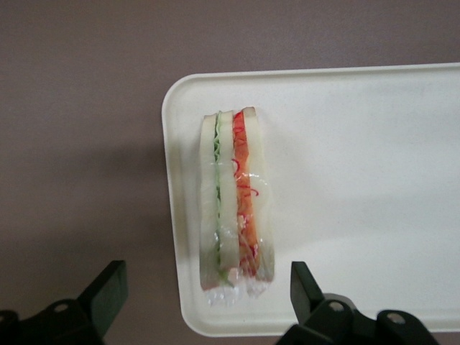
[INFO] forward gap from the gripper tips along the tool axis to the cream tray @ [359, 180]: 0.108 metres
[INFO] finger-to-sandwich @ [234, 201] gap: 0.050 metres
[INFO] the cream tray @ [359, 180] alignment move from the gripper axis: 0.135 metres right, 0.031 metres up
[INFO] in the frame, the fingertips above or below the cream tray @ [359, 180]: below
